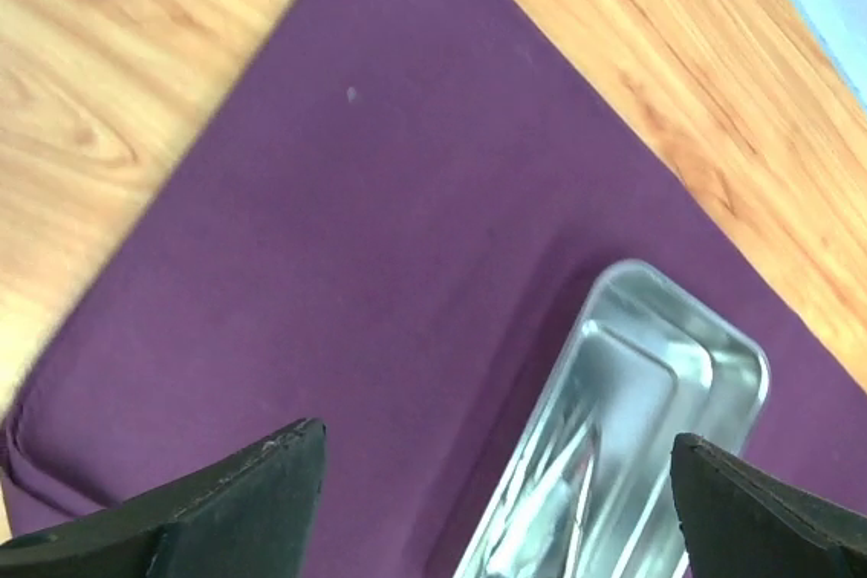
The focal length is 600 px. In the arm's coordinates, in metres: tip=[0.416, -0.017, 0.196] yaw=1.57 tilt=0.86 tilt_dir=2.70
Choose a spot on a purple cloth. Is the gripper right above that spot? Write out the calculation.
Purple cloth: pixel (372, 251)
Going straight down, the gripper lands at: (347, 364)
Gap right in the image ≈ 0.013 m
Gap up in the image ≈ 0.058 m
Image right, in the arm's axes = (cos(yaw), sin(yaw)) = (cos(1.57), sin(1.57)) = (0.001, 1.000)
Image up, in the arm's axes = (-sin(yaw), cos(yaw)) = (-1.000, 0.001)
Move = gap right × image right + gap up × image up = 0.013 × (0.001, 1.000) + 0.058 × (-1.000, 0.001) = (-0.058, 0.013) m
Target = tip + move = (0.416, -0.017) + (-0.058, 0.013) = (0.358, -0.004) m
Length of the move = √((-0.058)² + 0.013²) = 0.059 m
Lined up (within 0.02 m)? 0.059 ≥ 0.02, so no
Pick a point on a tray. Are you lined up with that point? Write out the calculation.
Tray: pixel (572, 565)
Going straight down, the gripper lands at: (347, 364)
Gap right in the image ≈ 0.150 m
Gap up in the image ≈ -0.141 m
Image right, in the arm's axes = (cos(yaw), sin(yaw)) = (cos(1.57), sin(1.57)) = (0.001, 1.000)
Image up, in the arm's axes = (-sin(yaw), cos(yaw)) = (-1.000, 0.001)
Move = gap right × image right + gap up × image up = 0.150 × (0.001, 1.000) + (-0.141) × (-1.000, 0.001) = (0.141, 0.150) m
Target = tip + move = (0.416, -0.017) + (0.141, 0.150) = (0.557, 0.133) m
Length of the move = √(0.141² + 0.150²) = 0.206 m
Lined up (within 0.02 m)? 0.206 ≥ 0.02, so no
